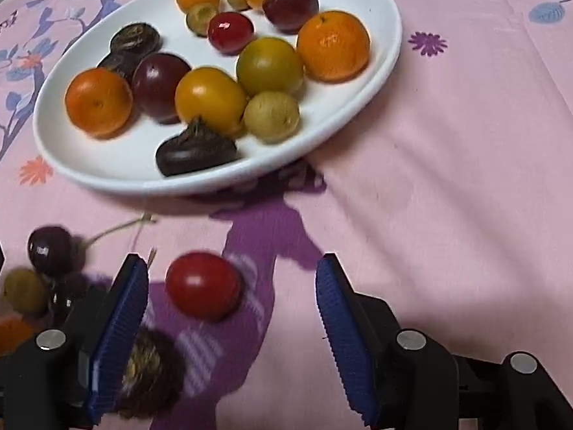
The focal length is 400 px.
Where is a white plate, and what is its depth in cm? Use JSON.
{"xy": [117, 167], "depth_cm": 23.4}
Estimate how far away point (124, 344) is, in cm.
8.9
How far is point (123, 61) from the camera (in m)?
0.28
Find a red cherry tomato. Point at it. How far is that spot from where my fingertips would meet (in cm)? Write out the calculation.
Where the fingertips would meet: at (236, 272), depth ≈ 12.9 cm
Red cherry tomato: at (203, 283), depth ≈ 15.3 cm
Ahead = object depth − fingertip depth = 15.3 − 12.9 = 2.4 cm
Right of the fingertips ≈ -1.3 cm
Down from the fingertips ≈ 1.1 cm
Straight-line distance = √(ahead² + right² + down²) = √(2.4² + (-1.3)² + 1.1²) = 2.9 cm
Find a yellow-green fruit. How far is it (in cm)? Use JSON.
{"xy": [23, 286], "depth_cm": 17.6}
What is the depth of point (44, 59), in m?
0.40
